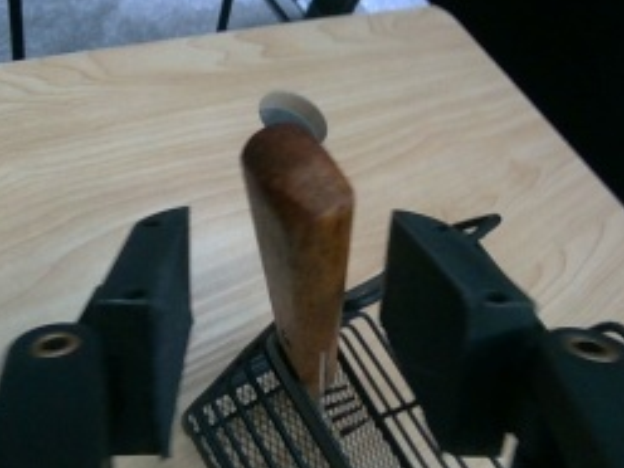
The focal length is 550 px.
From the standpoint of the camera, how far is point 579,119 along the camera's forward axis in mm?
1260

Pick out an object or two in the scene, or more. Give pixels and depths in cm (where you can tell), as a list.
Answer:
- upright wooden handle [298, 247]: 6.8 cm
- rack [298, 464]

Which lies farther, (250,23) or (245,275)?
(250,23)

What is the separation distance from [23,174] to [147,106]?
0.292 ft

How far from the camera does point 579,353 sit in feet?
0.238

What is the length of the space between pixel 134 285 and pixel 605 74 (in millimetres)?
1333

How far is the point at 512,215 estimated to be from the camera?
1.372 feet

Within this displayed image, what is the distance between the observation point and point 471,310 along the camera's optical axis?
0.251ft

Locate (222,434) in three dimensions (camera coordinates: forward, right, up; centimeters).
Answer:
(23.7, -4.0, -8.8)

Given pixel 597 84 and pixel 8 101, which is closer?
pixel 8 101

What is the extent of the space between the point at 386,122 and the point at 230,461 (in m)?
0.272

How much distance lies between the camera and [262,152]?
0.222 feet

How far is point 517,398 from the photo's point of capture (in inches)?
3.17

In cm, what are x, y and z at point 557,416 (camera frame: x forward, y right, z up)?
(6.7, 2.8, -2.1)

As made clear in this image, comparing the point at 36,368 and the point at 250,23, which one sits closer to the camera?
the point at 36,368

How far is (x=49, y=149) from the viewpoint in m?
0.276

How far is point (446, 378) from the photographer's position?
3.26 inches

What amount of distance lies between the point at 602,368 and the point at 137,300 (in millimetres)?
58
